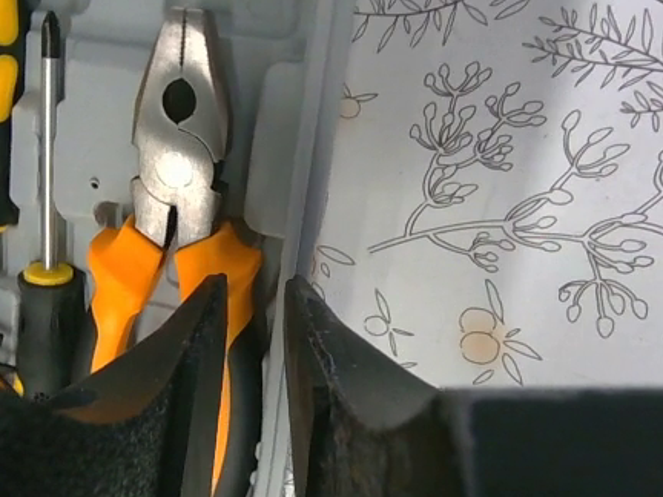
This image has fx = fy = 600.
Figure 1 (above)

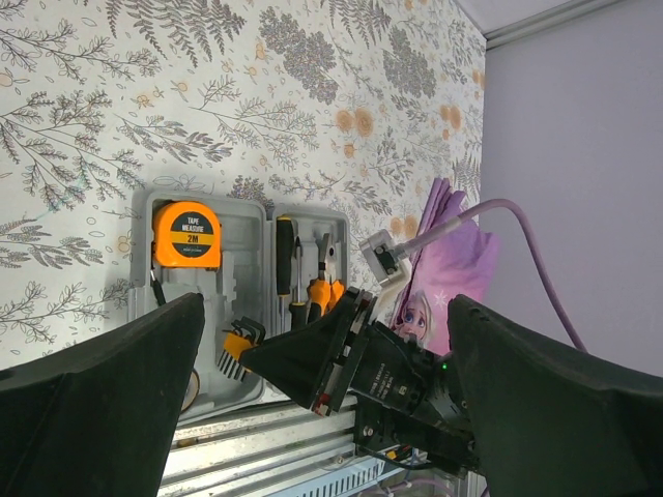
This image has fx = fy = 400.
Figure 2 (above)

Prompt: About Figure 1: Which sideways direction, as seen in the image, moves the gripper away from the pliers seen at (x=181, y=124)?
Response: right

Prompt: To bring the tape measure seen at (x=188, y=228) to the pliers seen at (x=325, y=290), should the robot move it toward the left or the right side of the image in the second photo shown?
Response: right

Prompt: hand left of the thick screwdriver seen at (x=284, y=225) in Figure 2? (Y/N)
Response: N

